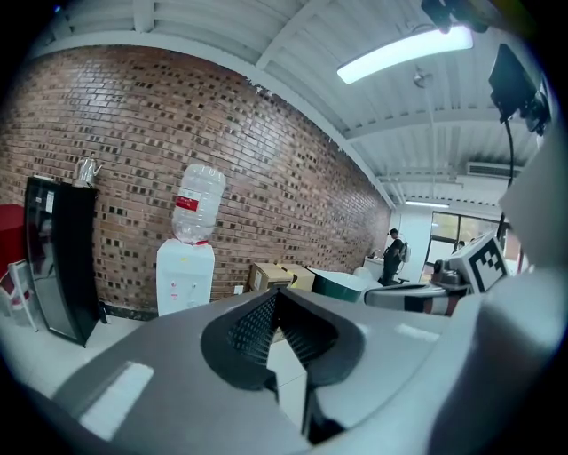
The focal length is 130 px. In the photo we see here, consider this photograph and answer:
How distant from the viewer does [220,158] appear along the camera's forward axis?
0.955m

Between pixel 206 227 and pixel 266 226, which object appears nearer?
pixel 206 227

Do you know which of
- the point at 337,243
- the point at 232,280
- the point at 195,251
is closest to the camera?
the point at 195,251

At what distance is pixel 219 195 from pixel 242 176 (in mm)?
434

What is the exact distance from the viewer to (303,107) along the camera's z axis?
4.305 ft

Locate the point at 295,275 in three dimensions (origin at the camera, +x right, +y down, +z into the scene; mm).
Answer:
(118, 430, 1111)

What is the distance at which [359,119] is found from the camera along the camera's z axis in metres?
1.546

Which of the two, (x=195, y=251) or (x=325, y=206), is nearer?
(x=195, y=251)

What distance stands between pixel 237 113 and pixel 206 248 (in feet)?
3.780

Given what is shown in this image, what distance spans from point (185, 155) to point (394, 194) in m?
5.186

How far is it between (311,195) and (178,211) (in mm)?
1356

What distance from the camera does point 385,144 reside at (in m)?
1.844

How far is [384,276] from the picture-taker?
7.368ft

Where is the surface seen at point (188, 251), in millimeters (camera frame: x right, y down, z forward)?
(-481, 133, 602)

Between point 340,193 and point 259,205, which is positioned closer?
point 259,205

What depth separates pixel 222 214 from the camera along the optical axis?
3.400 ft

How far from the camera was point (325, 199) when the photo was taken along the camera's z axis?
5.654ft

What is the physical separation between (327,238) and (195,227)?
1646 mm

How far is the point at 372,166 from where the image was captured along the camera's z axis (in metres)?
2.676

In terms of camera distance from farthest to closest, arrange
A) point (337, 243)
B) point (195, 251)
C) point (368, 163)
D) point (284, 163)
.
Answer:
point (368, 163) → point (337, 243) → point (284, 163) → point (195, 251)

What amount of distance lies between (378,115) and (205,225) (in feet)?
8.064

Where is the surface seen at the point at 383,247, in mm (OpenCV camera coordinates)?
(3408, 718, 3850)

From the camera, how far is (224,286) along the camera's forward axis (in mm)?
1116
